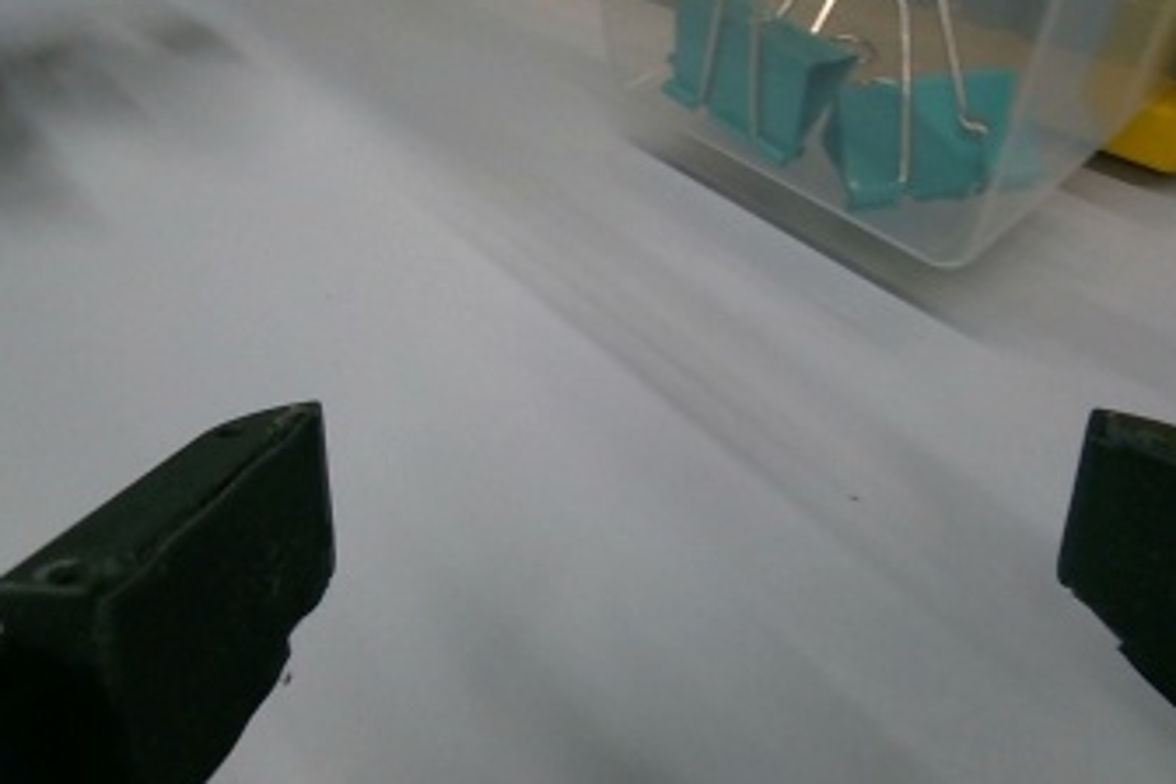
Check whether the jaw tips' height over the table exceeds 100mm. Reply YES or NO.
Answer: NO.
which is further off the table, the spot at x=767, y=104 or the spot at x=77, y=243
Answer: The spot at x=767, y=104 is higher.
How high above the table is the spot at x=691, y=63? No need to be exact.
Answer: Its height is 34mm.
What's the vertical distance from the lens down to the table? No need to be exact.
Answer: It's 136mm up.
